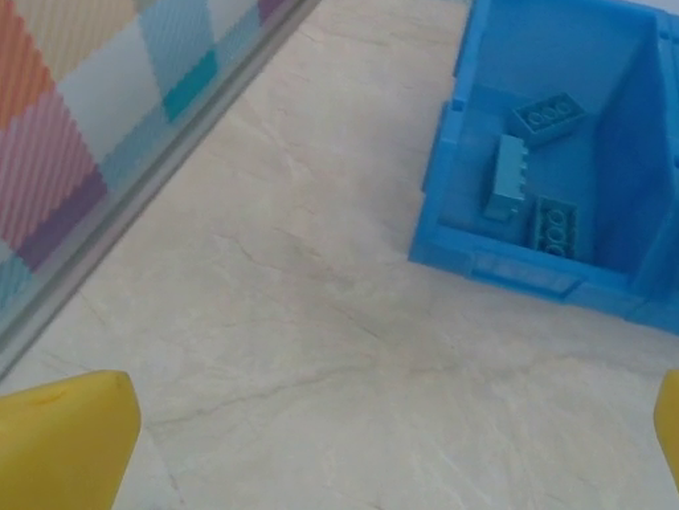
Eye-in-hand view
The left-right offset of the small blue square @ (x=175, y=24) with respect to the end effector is 186 mm to the left.
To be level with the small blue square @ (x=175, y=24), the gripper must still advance 399 mm.
